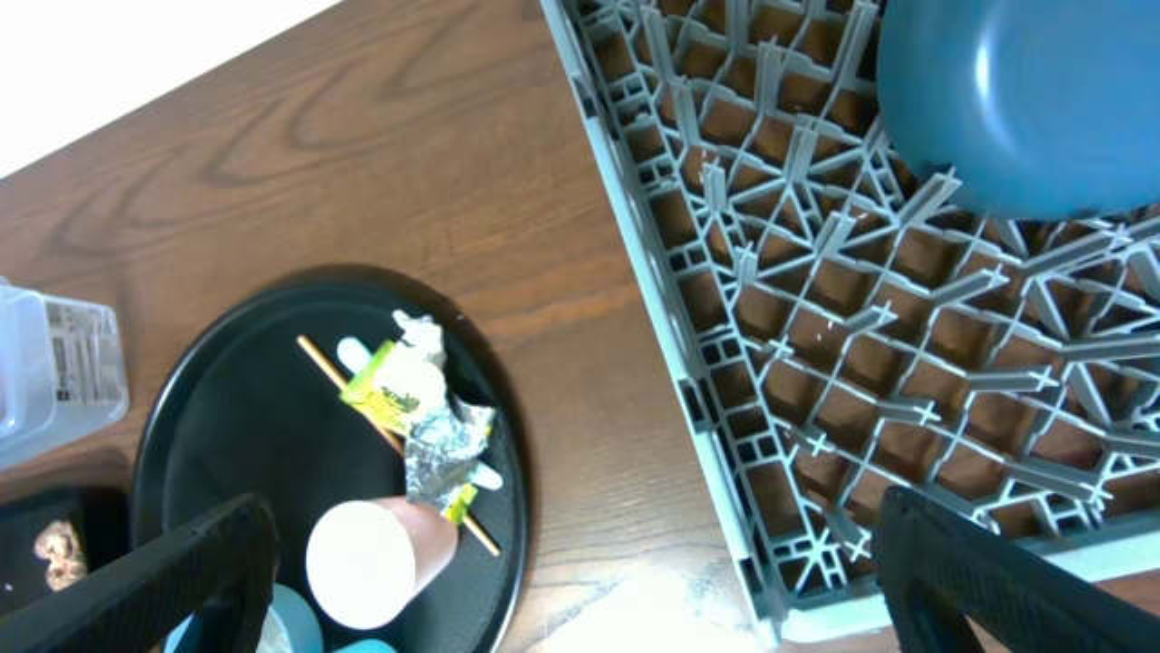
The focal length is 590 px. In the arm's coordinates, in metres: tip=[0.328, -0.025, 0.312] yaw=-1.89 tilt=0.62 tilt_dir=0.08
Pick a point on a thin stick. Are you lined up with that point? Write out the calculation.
Thin stick: at (309, 345)
Where the gripper would land if it went straight down: (691, 447)
Offset right in the image ≈ -0.316 m
Offset up in the image ≈ 0.068 m
Image right, in the arm's axes = (cos(yaw), sin(yaw)) = (cos(-1.89), sin(-1.89)) = (-0.314, -0.949)
Image up, in the arm's axes = (-sin(yaw), cos(yaw)) = (0.949, -0.314)
Move = offset right * image right + offset up * image up = -0.316 * (-0.314, -0.949) + 0.068 * (0.949, -0.314) = (0.164, 0.279) m
Goal = tip + move = (0.328, -0.025) + (0.164, 0.279) = (0.492, 0.254) m
Length of the move = sqrt(0.164^2 + 0.279^2) = 0.324 m
Lined up (within 0.02 m)? 0.324 >= 0.02, so no
